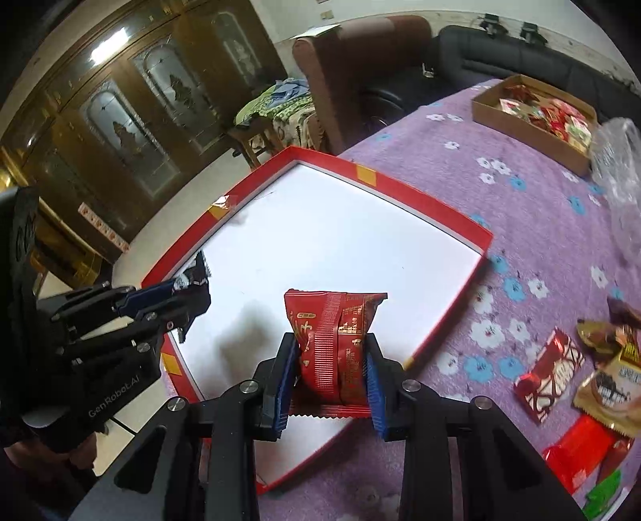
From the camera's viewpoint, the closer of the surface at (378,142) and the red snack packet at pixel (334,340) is the red snack packet at pixel (334,340).
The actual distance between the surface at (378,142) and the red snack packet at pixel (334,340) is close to 287 mm.
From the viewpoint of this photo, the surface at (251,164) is 1759 mm away.
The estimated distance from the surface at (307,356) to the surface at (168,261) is 241 mm.
